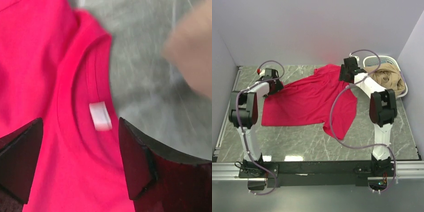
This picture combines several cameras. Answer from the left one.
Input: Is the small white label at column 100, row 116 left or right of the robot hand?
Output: right
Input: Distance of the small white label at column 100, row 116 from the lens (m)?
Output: 0.219
